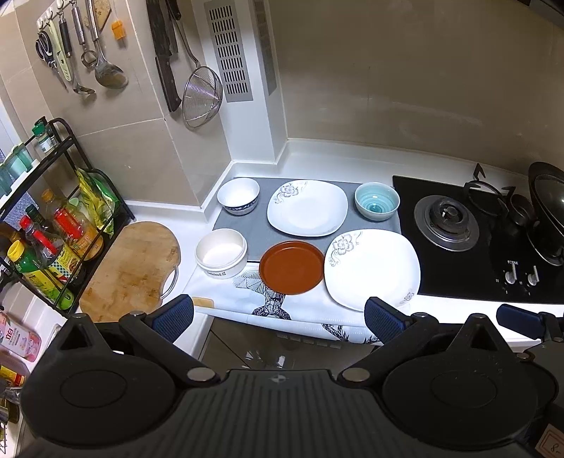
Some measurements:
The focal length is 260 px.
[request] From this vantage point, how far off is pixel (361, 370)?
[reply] That's 0.063 metres.
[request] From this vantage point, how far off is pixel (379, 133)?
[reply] That's 0.768 metres.
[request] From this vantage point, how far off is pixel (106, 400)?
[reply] That's 0.045 metres.
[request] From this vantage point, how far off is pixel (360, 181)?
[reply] That's 0.772 metres.
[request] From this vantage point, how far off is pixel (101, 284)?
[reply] That's 0.620 metres.
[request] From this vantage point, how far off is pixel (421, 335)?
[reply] That's 0.074 metres.
